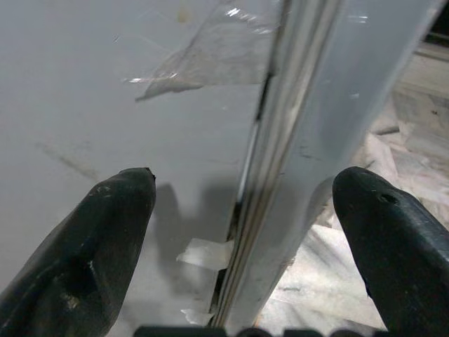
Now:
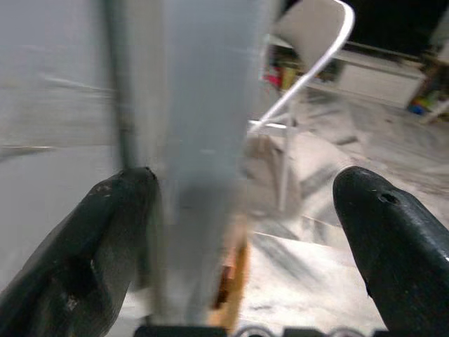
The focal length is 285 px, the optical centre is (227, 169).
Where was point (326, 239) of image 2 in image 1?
hidden
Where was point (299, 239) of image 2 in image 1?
[331, 226]
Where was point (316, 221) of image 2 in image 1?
hidden
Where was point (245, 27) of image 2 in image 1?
out of view
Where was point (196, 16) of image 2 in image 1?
out of view
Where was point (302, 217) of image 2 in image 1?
hidden
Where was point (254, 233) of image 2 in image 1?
hidden
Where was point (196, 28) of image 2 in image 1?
out of view
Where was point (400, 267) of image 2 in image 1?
on the gripper
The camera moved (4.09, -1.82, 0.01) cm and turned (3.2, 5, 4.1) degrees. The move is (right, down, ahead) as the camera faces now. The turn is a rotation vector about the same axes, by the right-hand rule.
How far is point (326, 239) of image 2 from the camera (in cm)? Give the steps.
Same point in image 1: hidden, so can't triangulate
Depth by eye ≈ 109.3 cm
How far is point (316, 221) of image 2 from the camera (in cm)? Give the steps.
Same point in image 1: hidden, so can't triangulate
Depth by eye ≈ 115.3 cm
